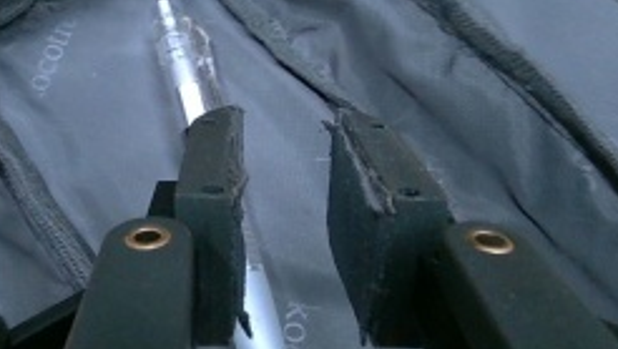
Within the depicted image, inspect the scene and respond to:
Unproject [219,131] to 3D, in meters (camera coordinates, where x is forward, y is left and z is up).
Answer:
(0.093, 0.016, 0.007)

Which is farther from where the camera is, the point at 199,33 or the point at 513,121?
the point at 199,33

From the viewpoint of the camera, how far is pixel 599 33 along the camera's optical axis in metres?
0.176

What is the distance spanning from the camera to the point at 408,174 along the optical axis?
8.2 cm

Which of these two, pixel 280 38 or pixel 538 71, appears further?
pixel 280 38

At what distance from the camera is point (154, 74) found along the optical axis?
6.51 inches

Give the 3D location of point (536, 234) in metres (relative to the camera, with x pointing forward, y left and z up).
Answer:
(0.154, -0.059, -0.016)

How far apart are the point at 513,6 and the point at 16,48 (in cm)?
15.3

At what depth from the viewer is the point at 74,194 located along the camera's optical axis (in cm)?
14.6

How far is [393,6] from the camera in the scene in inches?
6.31

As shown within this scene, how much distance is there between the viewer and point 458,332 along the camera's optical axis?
6.6 cm

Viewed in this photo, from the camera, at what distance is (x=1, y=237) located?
0.110 m

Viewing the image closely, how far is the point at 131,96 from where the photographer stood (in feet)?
0.527

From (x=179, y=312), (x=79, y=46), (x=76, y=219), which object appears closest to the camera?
(x=179, y=312)

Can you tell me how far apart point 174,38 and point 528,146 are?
107 mm

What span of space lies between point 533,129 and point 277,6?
89mm

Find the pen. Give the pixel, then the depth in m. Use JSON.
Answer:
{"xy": [194, 74], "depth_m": 0.164}

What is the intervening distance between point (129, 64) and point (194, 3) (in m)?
0.033
